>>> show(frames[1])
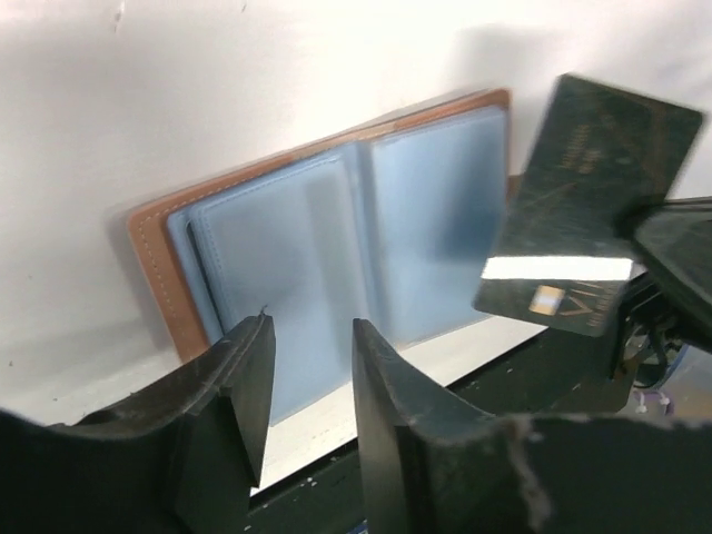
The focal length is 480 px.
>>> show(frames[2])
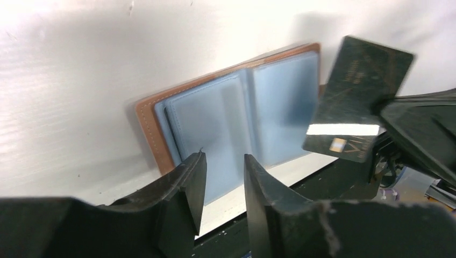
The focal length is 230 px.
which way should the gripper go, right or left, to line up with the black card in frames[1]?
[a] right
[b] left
a
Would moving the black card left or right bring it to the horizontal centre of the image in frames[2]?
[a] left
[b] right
a
